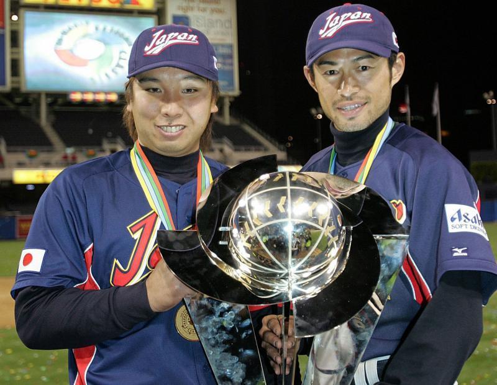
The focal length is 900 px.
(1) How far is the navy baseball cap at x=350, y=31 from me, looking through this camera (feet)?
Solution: 6.1
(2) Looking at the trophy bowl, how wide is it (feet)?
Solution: 0.7
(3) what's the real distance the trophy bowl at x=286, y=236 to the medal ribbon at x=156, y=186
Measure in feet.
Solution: 1.9
